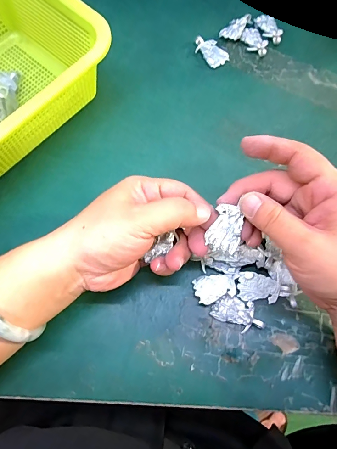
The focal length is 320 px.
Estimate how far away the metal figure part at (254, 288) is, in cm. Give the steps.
Endpoints: (236, 286), (276, 286)
True size ≈ 3.3 cm
Apparent size = 276 - 236 = 40 px
Depth = focal length × true size / apparent size = 320 × 3.3 / 40 = 26.4 cm
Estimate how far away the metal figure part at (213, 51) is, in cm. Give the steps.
Endpoints: (196, 37), (224, 64)
True size ≈ 4.3 cm
Apparent size = √((224 - 196)² + (64 - 37)²) = 39 px
Depth = focal length × true size / apparent size = 320 × 4.3 / 39 = 35.3 cm
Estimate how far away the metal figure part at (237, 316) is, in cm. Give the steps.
Endpoints: (215, 301), (264, 327)
True size ≈ 4.4 cm
Apparent size = √((264 - 215)² + (327 - 301)²) = 55 px
Depth = focal length × true size / apparent size = 320 × 4.4 / 55 = 25.6 cm
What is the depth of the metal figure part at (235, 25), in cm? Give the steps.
Endpoints: (223, 38), (250, 14)
True size ≈ 4.1 cm
Apparent size = √((250 - 223)² + (38 - 14)²) = 36 px
Depth = focal length × true size / apparent size = 320 × 4.1 / 36 = 36.4 cm
